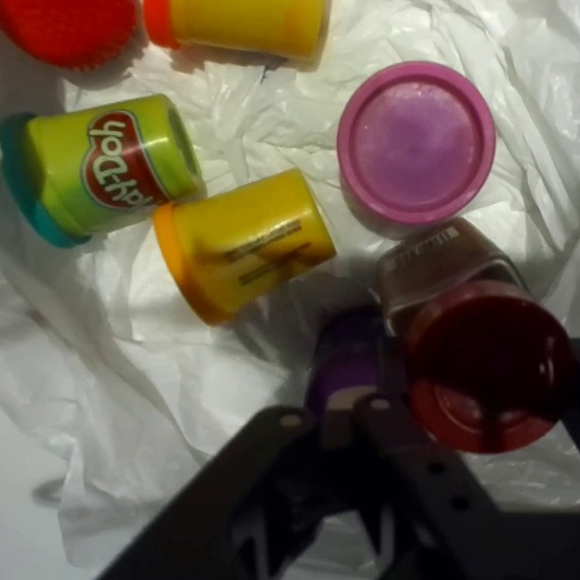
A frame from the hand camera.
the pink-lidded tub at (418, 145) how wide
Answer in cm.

5.1 cm

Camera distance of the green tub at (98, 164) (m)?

0.205 m

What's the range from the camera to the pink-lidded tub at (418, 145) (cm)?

19.4 cm

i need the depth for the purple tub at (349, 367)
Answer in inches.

8.3 in

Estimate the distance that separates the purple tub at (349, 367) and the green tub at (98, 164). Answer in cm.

11.2 cm

